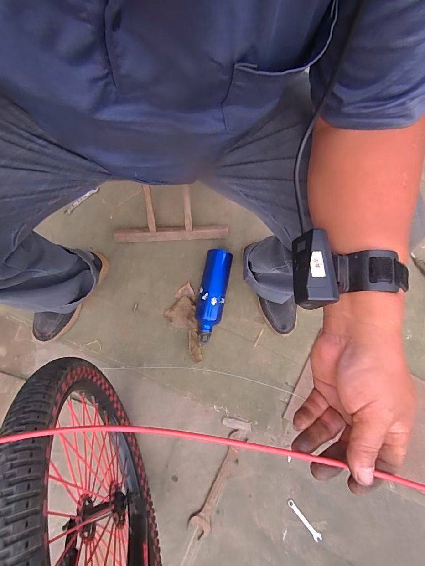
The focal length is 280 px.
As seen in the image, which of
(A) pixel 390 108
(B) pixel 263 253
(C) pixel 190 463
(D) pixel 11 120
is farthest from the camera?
(C) pixel 190 463

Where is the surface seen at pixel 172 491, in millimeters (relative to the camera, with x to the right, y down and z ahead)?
(-99, 511, 655)

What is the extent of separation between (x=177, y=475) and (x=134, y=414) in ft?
0.601

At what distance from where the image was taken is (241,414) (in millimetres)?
699

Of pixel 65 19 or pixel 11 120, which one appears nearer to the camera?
pixel 65 19

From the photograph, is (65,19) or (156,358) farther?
(156,358)

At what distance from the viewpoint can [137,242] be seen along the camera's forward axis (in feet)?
2.538

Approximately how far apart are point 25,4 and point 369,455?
0.385 metres

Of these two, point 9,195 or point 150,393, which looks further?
point 150,393

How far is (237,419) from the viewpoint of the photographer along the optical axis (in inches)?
27.42

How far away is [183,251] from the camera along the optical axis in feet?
2.596

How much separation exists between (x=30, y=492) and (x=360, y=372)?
321mm

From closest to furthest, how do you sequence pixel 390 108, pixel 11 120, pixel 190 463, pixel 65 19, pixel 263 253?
pixel 65 19 → pixel 390 108 → pixel 11 120 → pixel 263 253 → pixel 190 463

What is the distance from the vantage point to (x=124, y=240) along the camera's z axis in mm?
764

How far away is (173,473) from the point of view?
0.665 meters

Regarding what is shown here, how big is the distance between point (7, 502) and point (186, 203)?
0.641 metres

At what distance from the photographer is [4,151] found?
343 millimetres

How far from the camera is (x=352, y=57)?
8.17 inches

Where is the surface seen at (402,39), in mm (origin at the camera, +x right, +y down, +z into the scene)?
(125, -160, 190)

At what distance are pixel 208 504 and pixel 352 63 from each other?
83.5cm

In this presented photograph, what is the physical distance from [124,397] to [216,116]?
2.192ft

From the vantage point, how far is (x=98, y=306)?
0.749 metres

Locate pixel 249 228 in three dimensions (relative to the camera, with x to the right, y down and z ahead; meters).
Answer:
(0.106, -0.158, 0.812)
